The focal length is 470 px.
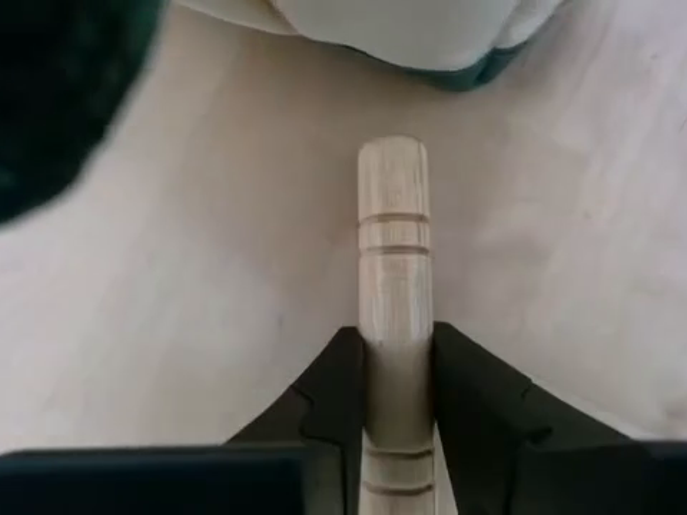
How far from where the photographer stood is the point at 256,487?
1.41 inches

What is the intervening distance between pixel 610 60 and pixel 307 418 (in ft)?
0.340

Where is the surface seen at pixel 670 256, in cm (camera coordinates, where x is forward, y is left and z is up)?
(10.3, -7.4, 0.0)

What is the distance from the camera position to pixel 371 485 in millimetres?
88

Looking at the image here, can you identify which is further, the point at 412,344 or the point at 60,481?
the point at 412,344

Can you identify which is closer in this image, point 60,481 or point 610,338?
point 60,481

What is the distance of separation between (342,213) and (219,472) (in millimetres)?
77

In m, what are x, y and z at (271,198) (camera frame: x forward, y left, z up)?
(0.107, 0.017, 0.014)

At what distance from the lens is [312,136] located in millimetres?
108

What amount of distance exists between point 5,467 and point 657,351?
0.117 metres

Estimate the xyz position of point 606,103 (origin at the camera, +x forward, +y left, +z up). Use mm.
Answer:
(105, -60, 35)

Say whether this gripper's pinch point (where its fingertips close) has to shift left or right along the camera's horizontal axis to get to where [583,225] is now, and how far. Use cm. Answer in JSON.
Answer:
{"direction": "right", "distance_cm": 4.3}

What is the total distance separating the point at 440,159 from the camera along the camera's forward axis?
10.6 cm

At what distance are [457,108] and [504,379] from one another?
0.206 ft

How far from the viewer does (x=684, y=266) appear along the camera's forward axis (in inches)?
4.07

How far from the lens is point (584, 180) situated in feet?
0.343

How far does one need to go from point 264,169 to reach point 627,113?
8.4cm

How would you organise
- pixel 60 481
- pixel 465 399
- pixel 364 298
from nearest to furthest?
pixel 60 481
pixel 465 399
pixel 364 298

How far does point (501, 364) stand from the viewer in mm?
81

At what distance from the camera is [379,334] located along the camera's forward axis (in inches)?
3.57

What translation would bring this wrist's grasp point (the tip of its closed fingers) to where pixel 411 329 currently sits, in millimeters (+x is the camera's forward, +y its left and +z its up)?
(-19, -2, 6)

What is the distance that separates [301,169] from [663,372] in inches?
3.68

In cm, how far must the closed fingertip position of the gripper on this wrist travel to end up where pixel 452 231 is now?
3.0

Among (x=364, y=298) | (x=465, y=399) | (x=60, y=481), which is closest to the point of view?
(x=60, y=481)

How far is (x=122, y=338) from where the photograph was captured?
0.105 meters

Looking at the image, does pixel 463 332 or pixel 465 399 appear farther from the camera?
pixel 463 332
